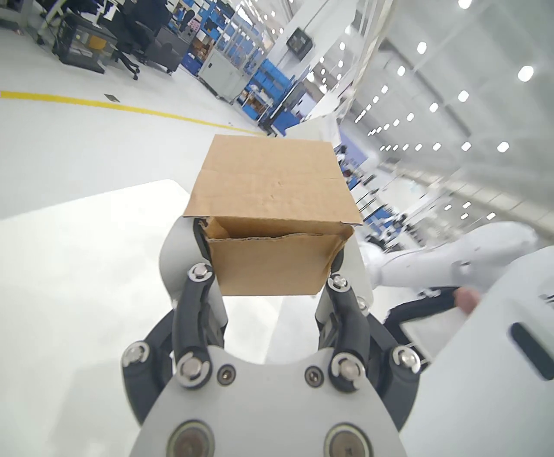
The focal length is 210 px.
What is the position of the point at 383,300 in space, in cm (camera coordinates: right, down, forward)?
(210.0, 128.6, 377.7)

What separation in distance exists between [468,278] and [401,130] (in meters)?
8.726

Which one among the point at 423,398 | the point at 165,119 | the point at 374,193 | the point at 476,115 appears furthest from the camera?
the point at 374,193

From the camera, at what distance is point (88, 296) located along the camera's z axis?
0.361m

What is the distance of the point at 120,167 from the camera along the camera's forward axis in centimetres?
153.5

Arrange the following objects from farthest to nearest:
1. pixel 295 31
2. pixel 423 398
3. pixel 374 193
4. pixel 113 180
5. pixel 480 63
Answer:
1. pixel 374 193
2. pixel 295 31
3. pixel 480 63
4. pixel 113 180
5. pixel 423 398

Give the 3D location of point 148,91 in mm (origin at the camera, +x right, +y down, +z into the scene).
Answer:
(-1688, -1946, 2746)

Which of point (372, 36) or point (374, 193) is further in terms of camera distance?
point (374, 193)

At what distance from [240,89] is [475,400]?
6.898 metres

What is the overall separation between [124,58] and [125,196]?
11.122 ft

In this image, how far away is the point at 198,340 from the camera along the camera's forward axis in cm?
6.5

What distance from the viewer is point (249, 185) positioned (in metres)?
0.109

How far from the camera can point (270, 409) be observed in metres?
0.051

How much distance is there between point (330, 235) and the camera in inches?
4.07

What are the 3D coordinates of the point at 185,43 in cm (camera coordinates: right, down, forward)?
(-152.3, -337.7, 349.3)

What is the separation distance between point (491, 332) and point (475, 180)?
324.36 inches

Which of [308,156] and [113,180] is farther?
[113,180]

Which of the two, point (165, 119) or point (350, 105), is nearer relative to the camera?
point (165, 119)

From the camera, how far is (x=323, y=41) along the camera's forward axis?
18.243ft

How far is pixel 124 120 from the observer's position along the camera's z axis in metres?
1.935

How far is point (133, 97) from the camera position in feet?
7.719

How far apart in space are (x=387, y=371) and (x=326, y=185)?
0.087 metres

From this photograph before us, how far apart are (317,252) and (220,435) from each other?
0.276 feet
